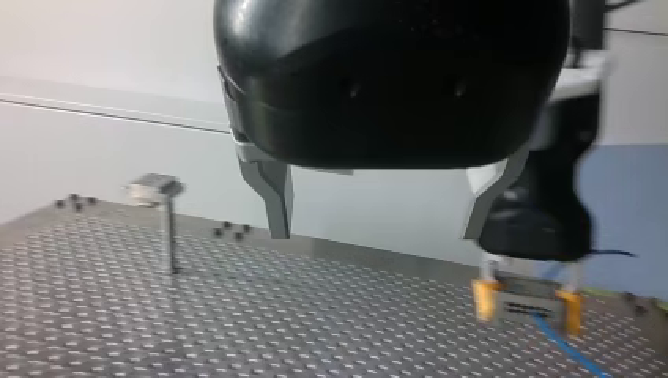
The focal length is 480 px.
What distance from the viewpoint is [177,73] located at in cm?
123.6

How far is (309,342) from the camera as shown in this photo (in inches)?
17.46

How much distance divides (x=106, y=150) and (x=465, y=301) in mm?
1021

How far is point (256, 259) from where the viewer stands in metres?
0.591

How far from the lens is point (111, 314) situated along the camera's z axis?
45.4cm

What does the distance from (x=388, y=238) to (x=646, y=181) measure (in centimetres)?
52.6

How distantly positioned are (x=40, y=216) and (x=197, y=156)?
53.9 centimetres

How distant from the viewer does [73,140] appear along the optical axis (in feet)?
4.019

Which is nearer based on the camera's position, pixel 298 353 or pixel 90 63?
pixel 298 353

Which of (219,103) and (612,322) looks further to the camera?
(219,103)

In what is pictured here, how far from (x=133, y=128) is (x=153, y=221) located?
0.603 meters

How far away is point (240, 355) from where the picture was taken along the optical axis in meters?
0.416

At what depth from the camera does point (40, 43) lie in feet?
4.267

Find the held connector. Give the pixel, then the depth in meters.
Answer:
(526, 303), 0.314 meters

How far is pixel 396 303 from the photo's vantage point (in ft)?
1.717

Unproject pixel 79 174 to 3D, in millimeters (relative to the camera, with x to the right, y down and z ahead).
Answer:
(-677, -78, 1253)

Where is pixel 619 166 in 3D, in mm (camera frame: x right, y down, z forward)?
(534, -72, 915)

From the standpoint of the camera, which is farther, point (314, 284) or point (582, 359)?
point (314, 284)
